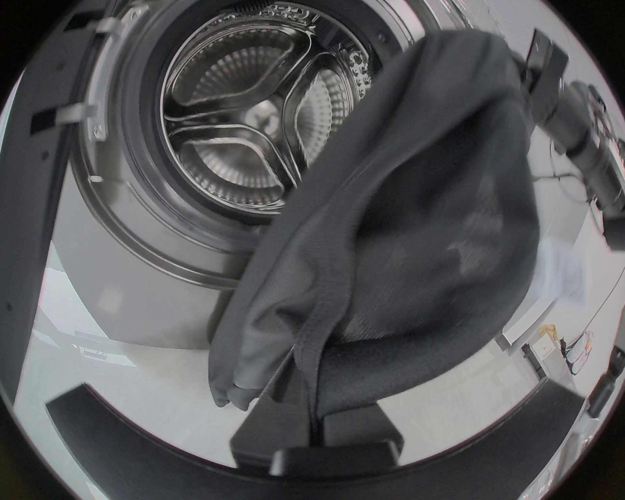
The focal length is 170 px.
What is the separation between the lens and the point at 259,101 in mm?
299

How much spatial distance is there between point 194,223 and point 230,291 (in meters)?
0.113

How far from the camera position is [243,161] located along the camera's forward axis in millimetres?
386

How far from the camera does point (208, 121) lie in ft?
0.958

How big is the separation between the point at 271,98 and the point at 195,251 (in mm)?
377

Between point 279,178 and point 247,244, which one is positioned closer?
point 247,244

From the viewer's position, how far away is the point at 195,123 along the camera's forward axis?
0.934ft

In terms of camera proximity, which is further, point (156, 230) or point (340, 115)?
point (340, 115)

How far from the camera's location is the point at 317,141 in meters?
0.424

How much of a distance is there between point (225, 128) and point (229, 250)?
0.326 m

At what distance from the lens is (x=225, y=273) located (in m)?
0.214

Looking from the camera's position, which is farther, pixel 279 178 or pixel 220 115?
pixel 279 178

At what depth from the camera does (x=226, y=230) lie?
18.0cm

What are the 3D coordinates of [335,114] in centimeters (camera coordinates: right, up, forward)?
(6.5, 37.8, 39.3)

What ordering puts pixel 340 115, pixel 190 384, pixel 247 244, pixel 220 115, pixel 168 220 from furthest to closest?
pixel 340 115 → pixel 220 115 → pixel 190 384 → pixel 247 244 → pixel 168 220

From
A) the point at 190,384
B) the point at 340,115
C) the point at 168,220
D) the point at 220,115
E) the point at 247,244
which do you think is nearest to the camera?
the point at 168,220

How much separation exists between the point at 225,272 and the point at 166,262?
0.078 m

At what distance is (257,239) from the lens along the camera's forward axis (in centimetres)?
20.5

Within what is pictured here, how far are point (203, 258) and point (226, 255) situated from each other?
0.031 meters

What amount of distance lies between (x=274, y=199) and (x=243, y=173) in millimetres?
119

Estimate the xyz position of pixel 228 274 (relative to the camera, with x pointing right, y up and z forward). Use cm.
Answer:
(-11.5, -3.5, 21.7)

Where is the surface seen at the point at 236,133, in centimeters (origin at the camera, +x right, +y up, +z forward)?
(-18.0, 27.6, 33.2)

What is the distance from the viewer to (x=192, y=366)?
0.272 metres
